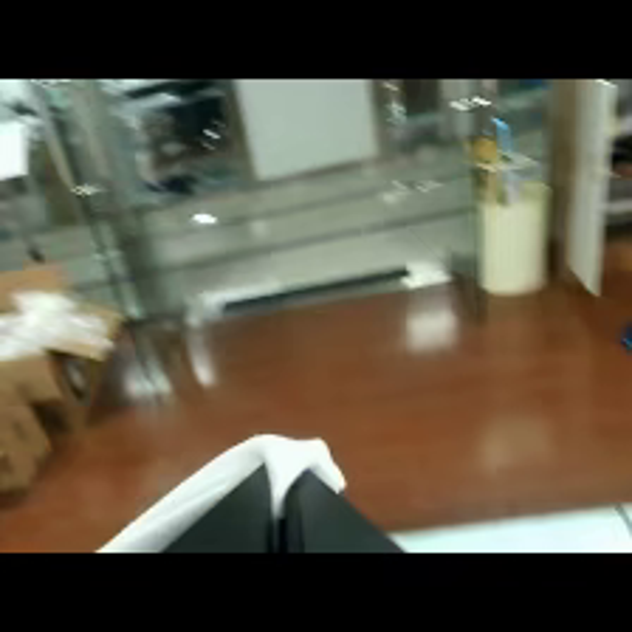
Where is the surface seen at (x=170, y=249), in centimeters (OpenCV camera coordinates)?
(-23.7, -23.2, 147.9)

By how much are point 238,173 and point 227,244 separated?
0.168 m

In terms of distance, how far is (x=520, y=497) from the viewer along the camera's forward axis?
82.3 cm

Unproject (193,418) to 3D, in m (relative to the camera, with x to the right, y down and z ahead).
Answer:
(-0.140, 0.117, 1.112)

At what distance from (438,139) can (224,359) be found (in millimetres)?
614

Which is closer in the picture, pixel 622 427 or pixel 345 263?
pixel 622 427

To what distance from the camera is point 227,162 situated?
1370 millimetres

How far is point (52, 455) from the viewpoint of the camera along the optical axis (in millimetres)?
1104

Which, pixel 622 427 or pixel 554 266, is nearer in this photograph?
pixel 622 427

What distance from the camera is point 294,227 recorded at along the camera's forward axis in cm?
145.2

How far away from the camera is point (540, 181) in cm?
118.6

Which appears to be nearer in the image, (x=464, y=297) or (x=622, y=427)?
(x=622, y=427)

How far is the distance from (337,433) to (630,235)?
2.456ft

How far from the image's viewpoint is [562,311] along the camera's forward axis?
1.139 metres

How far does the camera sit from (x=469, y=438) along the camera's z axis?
92.9cm

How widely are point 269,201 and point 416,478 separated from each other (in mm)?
765

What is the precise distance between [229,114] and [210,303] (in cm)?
39.7

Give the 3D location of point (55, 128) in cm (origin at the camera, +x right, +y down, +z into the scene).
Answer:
(-39.0, -39.6, 115.2)

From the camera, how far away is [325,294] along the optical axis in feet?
4.498

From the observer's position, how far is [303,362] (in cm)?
118.2

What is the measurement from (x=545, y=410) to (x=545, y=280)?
1.256ft
